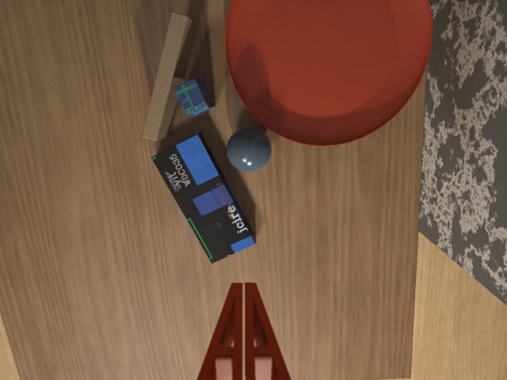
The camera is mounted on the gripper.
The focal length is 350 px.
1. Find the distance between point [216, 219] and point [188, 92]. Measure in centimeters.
16.9 cm.
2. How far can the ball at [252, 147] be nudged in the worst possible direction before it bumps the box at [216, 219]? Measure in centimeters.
2.1 cm.
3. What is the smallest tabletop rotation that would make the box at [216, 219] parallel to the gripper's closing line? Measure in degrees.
64°.
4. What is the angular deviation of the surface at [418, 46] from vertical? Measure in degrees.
66°.
